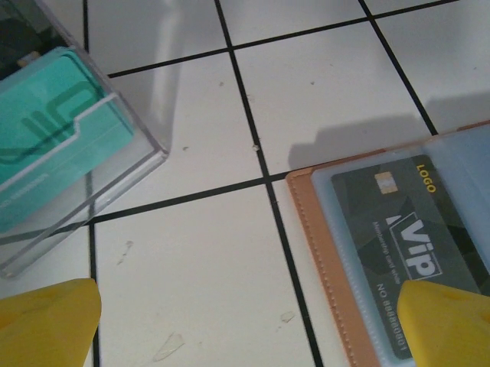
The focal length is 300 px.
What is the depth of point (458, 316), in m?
0.069
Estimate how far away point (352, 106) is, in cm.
18.2
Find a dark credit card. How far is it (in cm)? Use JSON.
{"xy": [409, 233], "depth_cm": 14.2}
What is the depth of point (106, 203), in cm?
16.9
